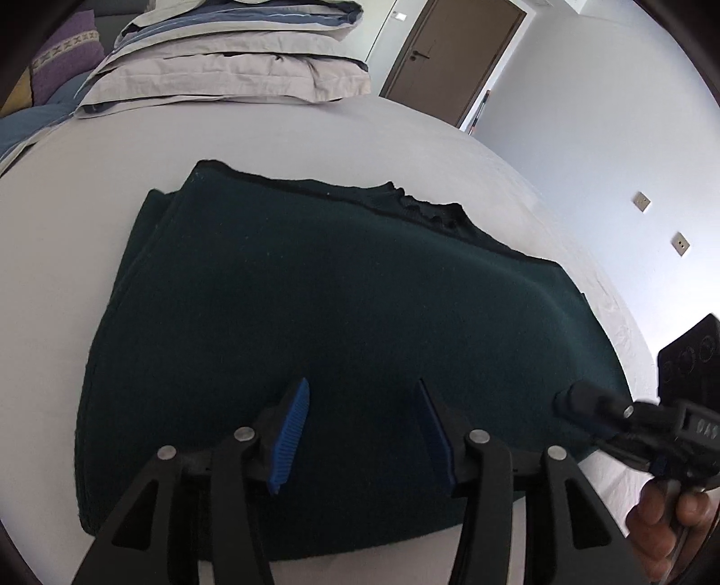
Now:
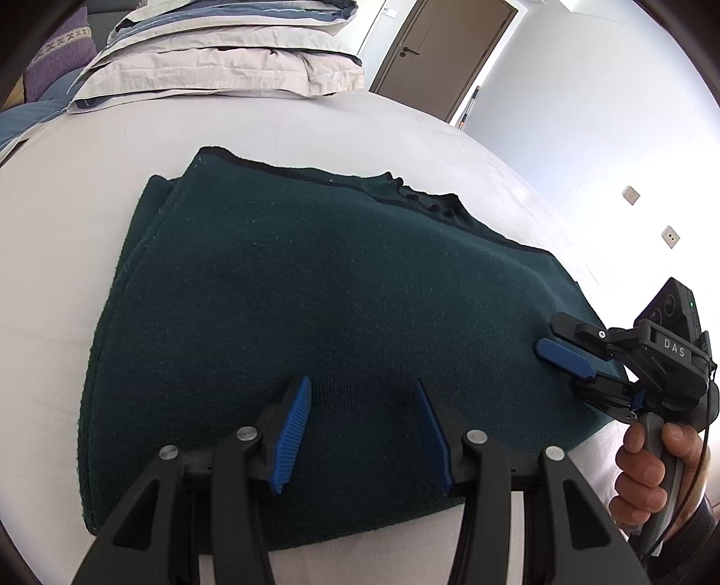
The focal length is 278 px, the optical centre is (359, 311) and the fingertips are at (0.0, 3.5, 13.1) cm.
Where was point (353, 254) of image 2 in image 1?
[345, 271]
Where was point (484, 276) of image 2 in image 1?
[483, 291]
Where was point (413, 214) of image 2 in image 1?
[412, 227]
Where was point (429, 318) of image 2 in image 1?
[421, 336]
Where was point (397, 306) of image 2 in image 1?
[389, 324]
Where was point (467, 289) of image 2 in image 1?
[463, 305]
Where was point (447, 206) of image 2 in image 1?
[450, 216]
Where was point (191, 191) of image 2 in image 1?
[188, 207]
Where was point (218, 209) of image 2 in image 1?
[213, 227]
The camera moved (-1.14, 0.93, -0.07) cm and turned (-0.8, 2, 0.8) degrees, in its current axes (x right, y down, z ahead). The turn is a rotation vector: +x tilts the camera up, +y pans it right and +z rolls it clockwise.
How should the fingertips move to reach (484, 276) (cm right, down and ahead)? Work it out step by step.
In image 1: (483, 291)
Lens distortion: too large to triangulate
Estimated depth ≈ 19.9 cm
Right of the camera ≈ 9.7 cm
Down from the camera ≈ -2.8 cm
Offset = (right, down, depth) − fingertips = (9.7, -2.8, 19.9) − (0.0, 3.5, 13.1) = (9.7, -6.3, 6.8) cm
Would closing now pinch that exact spot? no
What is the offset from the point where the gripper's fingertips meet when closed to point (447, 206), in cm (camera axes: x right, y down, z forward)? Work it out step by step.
In image 1: (450, 216)
Lens distortion: small
Corrected for the turn = (450, 216) rotated by (0.8, -2, -0.8) degrees = (438, 211)
Shift in x = 438 − 447 = -9 px, too small to triangulate
Estimated depth ≈ 29.6 cm
Right of the camera ≈ 10.2 cm
Down from the camera ≈ -12.3 cm
Offset = (right, down, depth) − fingertips = (10.2, -12.3, 29.6) − (0.0, 3.5, 13.1) = (10.2, -15.8, 16.5) cm
Would closing now pinch that exact spot? no
